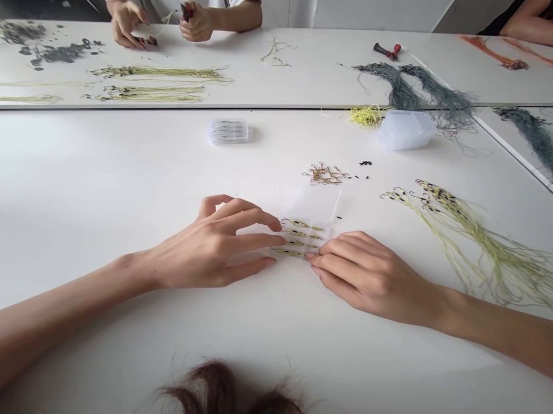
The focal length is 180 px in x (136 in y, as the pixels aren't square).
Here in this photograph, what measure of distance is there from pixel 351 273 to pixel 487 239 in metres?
0.241

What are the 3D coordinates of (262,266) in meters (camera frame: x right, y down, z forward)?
(-0.015, 0.084, 0.193)

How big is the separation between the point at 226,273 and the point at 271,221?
8.0 cm

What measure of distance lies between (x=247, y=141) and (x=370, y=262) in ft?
0.987

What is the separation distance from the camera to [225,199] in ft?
0.672

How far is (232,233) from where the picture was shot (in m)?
0.176

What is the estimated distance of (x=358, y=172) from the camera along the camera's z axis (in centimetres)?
29.5

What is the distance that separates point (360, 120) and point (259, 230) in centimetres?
35.0

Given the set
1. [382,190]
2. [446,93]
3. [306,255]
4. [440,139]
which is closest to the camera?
[306,255]

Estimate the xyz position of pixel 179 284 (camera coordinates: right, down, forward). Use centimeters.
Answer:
(-8.5, 9.0, 16.1)

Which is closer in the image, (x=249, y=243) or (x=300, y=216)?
(x=249, y=243)

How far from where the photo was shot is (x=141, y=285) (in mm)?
158

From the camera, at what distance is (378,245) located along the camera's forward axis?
188 mm

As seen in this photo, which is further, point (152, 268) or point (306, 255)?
point (306, 255)

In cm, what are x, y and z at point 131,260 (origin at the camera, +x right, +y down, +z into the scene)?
(-13.1, 6.4, 16.7)

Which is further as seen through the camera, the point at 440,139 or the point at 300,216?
the point at 440,139

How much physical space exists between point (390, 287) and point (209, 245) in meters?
0.153

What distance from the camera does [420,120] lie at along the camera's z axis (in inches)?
11.34

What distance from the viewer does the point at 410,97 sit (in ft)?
1.248

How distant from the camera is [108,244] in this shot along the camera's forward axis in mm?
654

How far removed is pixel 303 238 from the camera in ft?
0.755

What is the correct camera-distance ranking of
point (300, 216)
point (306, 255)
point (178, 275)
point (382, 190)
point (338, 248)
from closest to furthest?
point (178, 275)
point (338, 248)
point (306, 255)
point (300, 216)
point (382, 190)

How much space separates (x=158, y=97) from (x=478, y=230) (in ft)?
2.019
